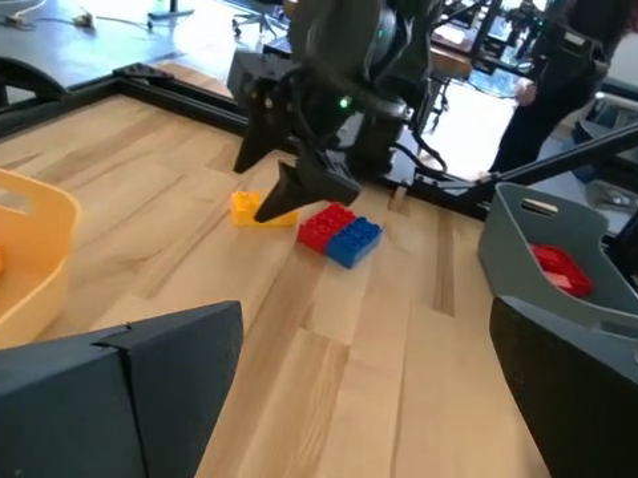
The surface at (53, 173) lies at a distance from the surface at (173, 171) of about 0.113 m.
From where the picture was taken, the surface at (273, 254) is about 0.406 m away.
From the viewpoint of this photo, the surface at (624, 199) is 2.028 m away.
